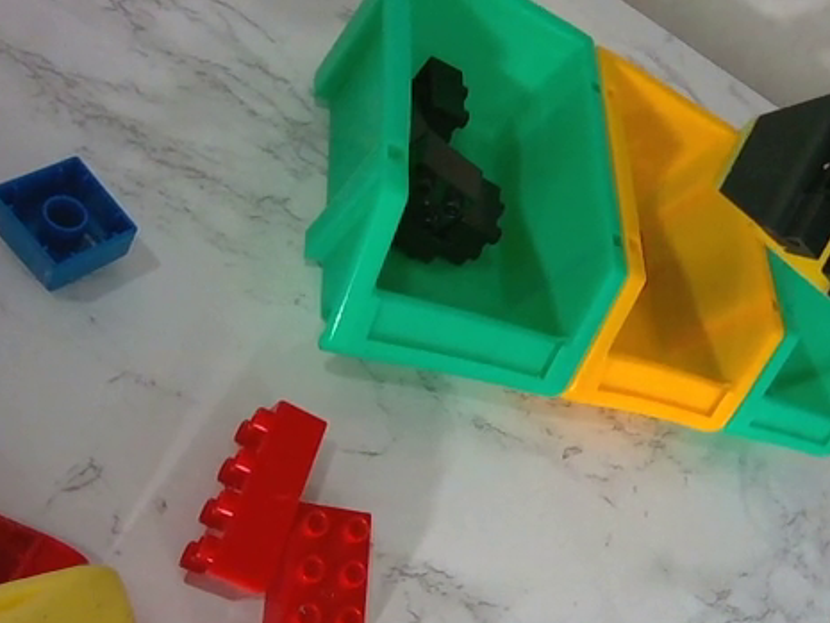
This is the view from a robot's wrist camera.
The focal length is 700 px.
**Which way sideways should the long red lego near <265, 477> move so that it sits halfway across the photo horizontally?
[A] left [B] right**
B

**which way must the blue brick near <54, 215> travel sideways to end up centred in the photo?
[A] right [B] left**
A

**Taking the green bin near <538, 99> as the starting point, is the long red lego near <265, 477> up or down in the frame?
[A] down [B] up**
A

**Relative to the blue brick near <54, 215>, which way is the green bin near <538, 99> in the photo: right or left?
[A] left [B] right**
B

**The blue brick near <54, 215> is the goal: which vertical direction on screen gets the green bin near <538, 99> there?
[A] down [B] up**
A

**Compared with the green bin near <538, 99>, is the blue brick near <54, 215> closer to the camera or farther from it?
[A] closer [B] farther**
A

